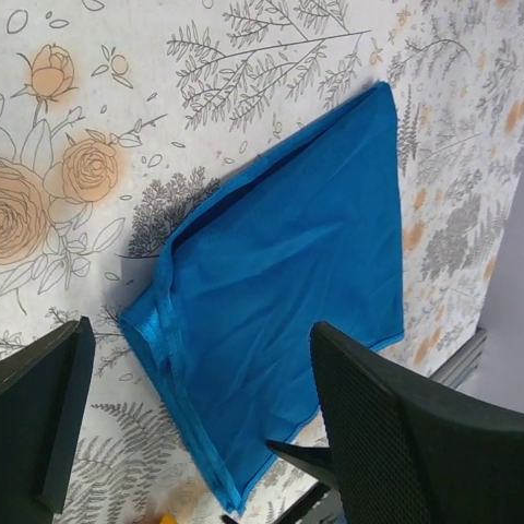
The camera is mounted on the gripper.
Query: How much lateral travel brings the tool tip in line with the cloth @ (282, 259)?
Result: Right by 50 millimeters
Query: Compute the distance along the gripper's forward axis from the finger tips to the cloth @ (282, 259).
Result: About 109 millimeters
